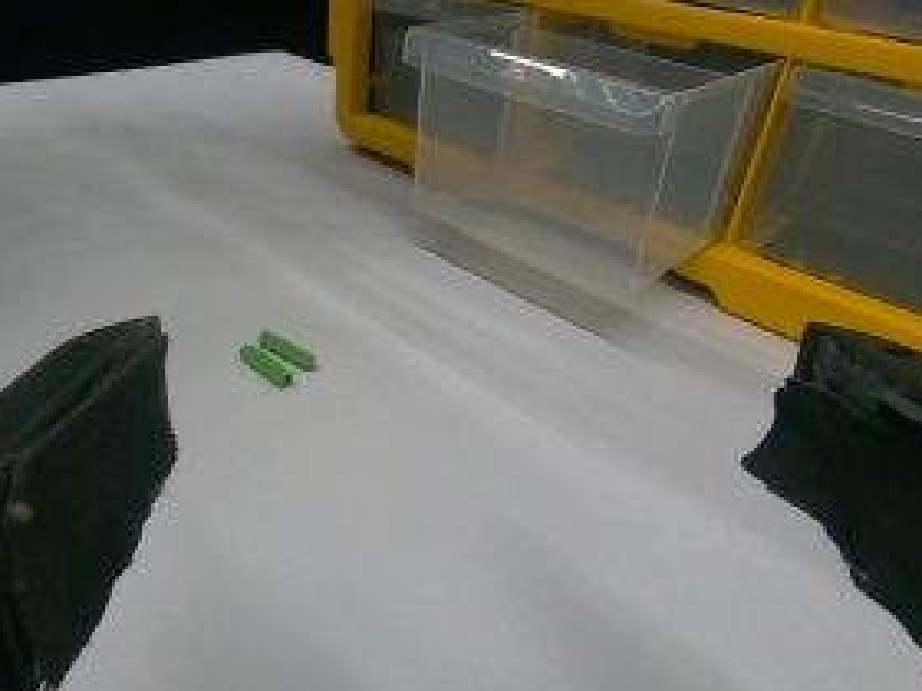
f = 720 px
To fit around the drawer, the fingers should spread 13 cm.
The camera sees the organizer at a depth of 26 cm.
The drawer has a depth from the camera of 26 cm.
